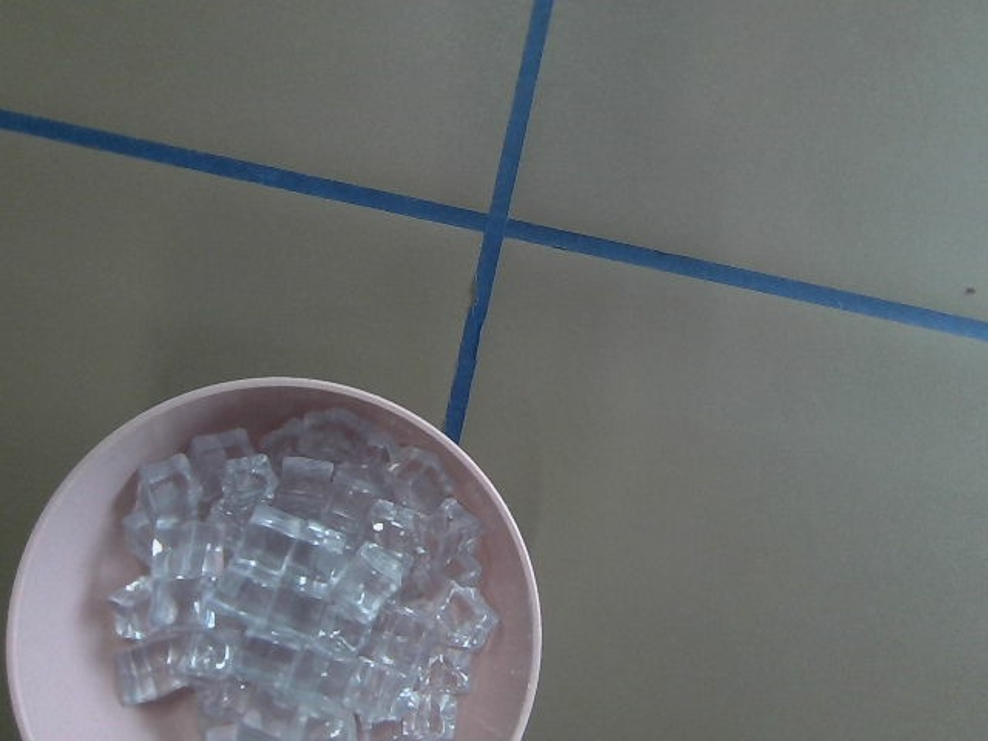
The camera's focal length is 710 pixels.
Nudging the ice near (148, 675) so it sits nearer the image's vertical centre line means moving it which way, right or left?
right

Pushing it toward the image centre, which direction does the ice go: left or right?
right

